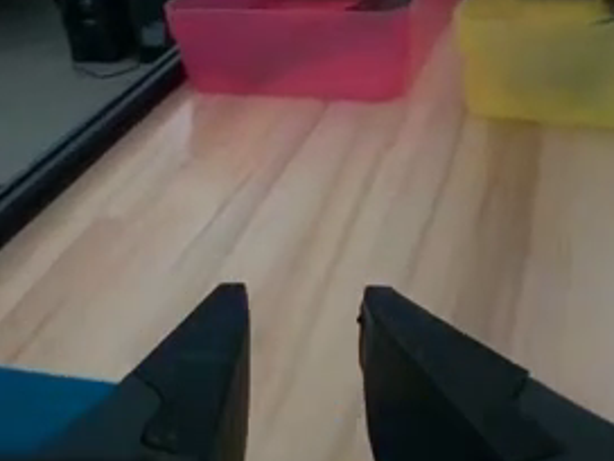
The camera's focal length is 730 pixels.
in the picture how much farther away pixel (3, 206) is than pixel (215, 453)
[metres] 0.344 m
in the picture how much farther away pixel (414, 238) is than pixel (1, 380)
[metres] 0.150 m
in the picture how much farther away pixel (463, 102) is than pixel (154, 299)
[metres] 0.149 m
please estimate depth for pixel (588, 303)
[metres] 0.322 m
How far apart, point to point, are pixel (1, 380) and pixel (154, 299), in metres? 0.129 m
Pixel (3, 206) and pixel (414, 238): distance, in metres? 0.231 m
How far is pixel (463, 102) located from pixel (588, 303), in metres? 0.212 m
